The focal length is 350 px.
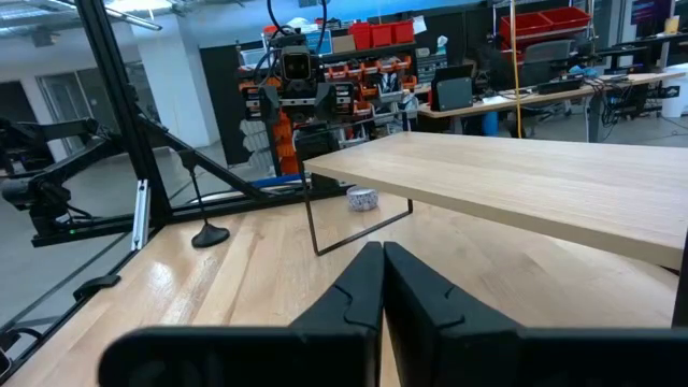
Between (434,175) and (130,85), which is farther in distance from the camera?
(130,85)

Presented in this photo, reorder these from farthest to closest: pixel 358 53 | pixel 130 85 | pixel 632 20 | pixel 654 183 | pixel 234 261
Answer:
pixel 632 20 > pixel 358 53 > pixel 130 85 > pixel 234 261 > pixel 654 183

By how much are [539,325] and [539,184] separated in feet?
0.480

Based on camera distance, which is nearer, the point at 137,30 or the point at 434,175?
the point at 434,175

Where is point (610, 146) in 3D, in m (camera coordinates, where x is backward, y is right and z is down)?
(-0.330, 0.254, -0.048)

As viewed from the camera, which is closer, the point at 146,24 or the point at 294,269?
the point at 294,269

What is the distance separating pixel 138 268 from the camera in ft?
1.900

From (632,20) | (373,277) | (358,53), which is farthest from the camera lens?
(632,20)

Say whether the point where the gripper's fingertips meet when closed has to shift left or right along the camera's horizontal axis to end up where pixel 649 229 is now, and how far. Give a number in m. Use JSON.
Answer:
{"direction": "right", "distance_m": 0.152}

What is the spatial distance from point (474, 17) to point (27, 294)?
16.589ft

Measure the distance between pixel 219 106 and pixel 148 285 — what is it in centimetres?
358.7

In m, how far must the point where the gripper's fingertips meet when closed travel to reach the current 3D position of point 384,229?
0.475

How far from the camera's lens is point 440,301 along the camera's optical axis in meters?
0.067

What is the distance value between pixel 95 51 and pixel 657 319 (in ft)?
2.951

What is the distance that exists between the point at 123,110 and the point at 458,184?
670 mm

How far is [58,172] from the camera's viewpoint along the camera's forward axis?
2.377 feet

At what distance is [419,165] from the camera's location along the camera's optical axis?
0.375 m

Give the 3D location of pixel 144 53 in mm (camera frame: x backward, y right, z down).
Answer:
(-4169, -2432, -1731)

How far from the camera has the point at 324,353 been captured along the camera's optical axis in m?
0.035

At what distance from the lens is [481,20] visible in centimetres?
420.6

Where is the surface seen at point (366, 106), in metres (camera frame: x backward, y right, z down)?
(-2.272, 0.134, -0.583)

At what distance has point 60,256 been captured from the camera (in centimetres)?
291.9

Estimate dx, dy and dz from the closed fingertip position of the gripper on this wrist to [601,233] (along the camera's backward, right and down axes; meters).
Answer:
(-0.082, 0.131, 0.002)

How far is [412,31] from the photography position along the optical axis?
2.168 metres

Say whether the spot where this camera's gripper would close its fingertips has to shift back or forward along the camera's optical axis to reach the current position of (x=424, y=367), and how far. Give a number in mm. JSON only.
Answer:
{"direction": "back", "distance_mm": 43}

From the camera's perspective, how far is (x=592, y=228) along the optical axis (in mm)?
194

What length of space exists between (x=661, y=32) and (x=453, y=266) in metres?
5.030
